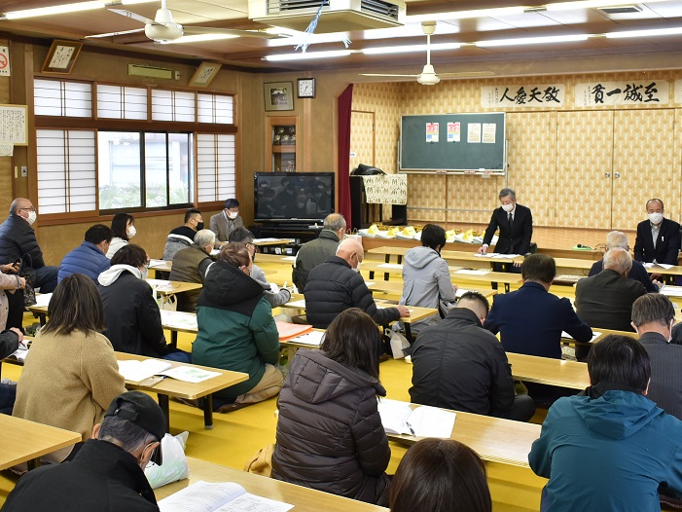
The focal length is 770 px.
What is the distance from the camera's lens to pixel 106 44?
10688 mm

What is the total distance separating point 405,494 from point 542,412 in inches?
152

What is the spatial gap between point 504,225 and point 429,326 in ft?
18.4

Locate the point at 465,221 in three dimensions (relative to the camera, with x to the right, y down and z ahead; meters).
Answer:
(2.29, -0.64, 14.11)

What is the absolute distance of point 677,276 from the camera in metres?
10.2

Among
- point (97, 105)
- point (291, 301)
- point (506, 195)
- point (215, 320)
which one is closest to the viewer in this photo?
point (215, 320)

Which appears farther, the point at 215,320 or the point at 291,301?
the point at 291,301

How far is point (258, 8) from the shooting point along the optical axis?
21.7ft

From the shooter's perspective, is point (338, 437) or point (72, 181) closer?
point (338, 437)

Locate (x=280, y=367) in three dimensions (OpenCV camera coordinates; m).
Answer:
(-0.46, 0.85, 5.96)

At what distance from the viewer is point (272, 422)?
5296 millimetres

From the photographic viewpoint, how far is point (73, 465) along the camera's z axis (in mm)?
2058

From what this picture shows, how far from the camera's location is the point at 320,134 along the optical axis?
13216mm

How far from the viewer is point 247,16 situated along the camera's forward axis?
8574 mm

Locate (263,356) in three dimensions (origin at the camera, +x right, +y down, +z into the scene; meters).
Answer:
(-0.54, 0.70, 5.42)

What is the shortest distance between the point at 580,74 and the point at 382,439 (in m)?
10.4

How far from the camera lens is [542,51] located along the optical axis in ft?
36.1

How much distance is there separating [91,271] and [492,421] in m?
3.90

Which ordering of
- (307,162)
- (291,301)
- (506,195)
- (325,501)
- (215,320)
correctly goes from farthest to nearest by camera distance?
(307,162), (506,195), (291,301), (215,320), (325,501)

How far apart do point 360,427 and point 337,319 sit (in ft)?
1.45

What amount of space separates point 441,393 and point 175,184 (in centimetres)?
924

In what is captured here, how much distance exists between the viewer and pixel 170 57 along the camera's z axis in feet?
39.4

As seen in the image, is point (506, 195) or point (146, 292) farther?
point (506, 195)
